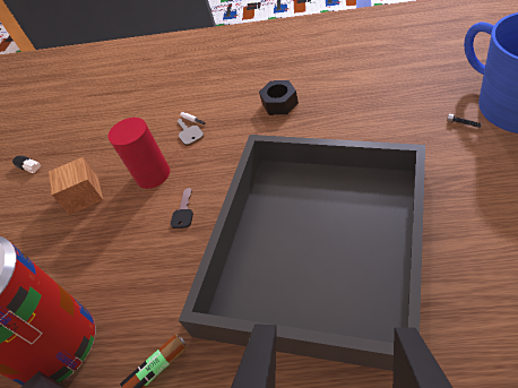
how far should the hand go to the side and up or down to be in front of the block located at (75, 186)
Shift it 23.9 centimetres to the left and 1.5 centimetres up.
Please say distance from gripper finger tip until the bolt located at (464, 121).
The fingertips are 37.7 centimetres from the bolt located at (464, 121).
Please estimate how far the block located at (75, 186) lies ahead of the gripper tips along its pointing axis.
About 30.1 centimetres, forward only.
Along the direction of approach, how far does the cylinder located at (139, 152) lie ahead of the tips?
29.5 centimetres from the fingertips.
how far the can located at (13, 312) from gripper fingers
The fingertips are 24.6 centimetres from the can located at (13, 312).
Measure the sideways offset of the battery located at (153, 365) from the jaws.
12.5 centimetres to the left, more or less.
